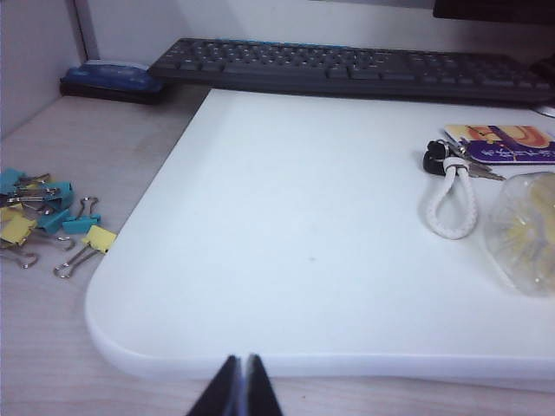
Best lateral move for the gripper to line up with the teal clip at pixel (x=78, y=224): left.
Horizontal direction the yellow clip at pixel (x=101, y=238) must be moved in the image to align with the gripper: right.
